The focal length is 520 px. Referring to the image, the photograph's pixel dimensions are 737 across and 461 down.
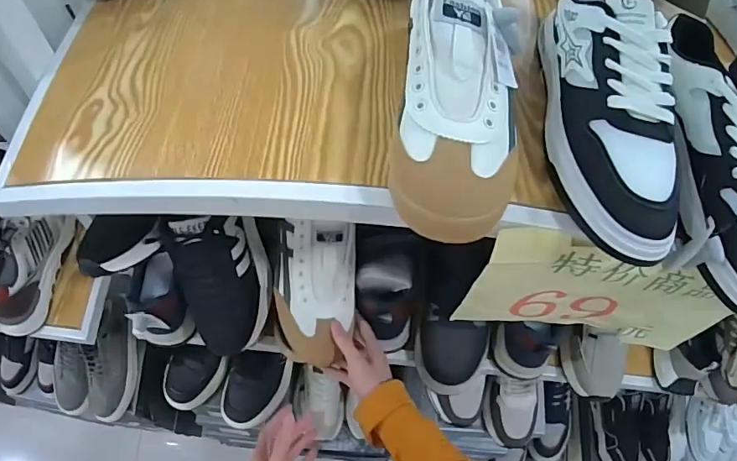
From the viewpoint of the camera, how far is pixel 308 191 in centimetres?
37.9

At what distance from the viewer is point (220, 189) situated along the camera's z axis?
0.377m

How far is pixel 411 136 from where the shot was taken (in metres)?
0.340

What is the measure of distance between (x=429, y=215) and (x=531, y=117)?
0.163m

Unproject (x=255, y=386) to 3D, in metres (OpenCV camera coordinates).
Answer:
(-0.199, 0.277, 0.869)

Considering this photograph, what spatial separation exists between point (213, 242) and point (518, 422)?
22.05 inches

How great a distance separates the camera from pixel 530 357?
62.3 cm

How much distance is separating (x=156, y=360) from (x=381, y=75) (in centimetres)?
76.7

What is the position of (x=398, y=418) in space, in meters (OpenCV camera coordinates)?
(0.036, 0.194, 0.519)

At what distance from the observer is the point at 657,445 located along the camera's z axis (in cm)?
95.4

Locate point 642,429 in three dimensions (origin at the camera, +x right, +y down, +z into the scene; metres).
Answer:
(0.620, 0.376, 0.950)

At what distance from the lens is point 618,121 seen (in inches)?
13.33

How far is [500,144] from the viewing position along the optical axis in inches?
13.76

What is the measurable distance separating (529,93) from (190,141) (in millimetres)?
292

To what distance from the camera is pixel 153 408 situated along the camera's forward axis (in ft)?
3.107

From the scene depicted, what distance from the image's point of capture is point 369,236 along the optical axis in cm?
64.8
